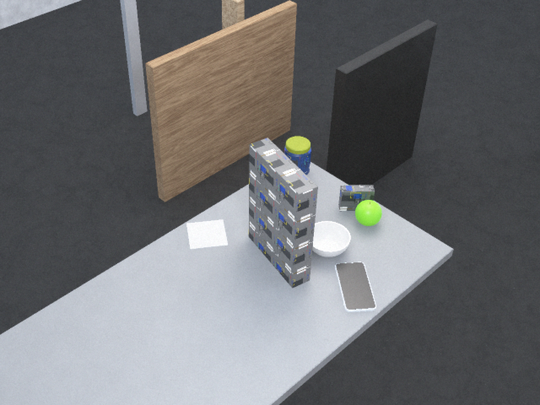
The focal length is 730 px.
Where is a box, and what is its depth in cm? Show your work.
Position in the image: (354, 196)
Opposite edges: (339, 197), (373, 197)
Size in the image = 373 − 339 = 34 px
Actual size ≈ 9.3 cm
Depth = focal length × actual size ÷ size in the image = 730 × 9.3 ÷ 34 = 199.7 cm
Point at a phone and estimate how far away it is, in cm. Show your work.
Position in the image: (355, 287)
Opposite edges: (341, 290), (369, 283)
Size in the image = √((369 − 341)² + (290 − 283)²) = 29 px
Actual size ≈ 7.3 cm
Depth = focal length × actual size ÷ size in the image = 730 × 7.3 ÷ 29 = 183.8 cm
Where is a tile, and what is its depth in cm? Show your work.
Position in the image: (207, 234)
Opposite edges: (188, 236), (224, 232)
Size in the image = √((224 − 188)² + (236 − 232)²) = 36 px
Actual size ≈ 9.6 cm
Depth = focal length × actual size ÷ size in the image = 730 × 9.6 ÷ 36 = 194.7 cm
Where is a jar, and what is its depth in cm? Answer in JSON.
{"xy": [299, 152], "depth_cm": 207.3}
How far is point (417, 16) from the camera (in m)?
4.808
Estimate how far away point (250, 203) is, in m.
1.862
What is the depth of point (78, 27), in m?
4.581
